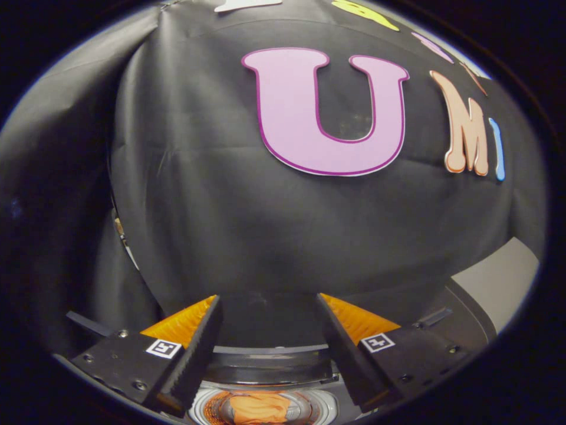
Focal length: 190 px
| deeper of the spot at pixel (340, 252) and the spot at pixel (319, 150) | the spot at pixel (340, 252) |
| the spot at pixel (233, 78) camera range | 8.8 in |
| depth to the spot at pixel (142, 117) | 7.8 in |
| front-most of the spot at pixel (240, 258), the spot at pixel (156, 139) | the spot at pixel (156, 139) |
| the spot at pixel (206, 250) z-depth | 12.3 in |
| spatial distance the spot at pixel (240, 258) to the spot at pixel (142, 117) | 12.5 in |
| 3D dist the spot at pixel (233, 78) to the spot at pixel (319, 150) | 7.5 in |
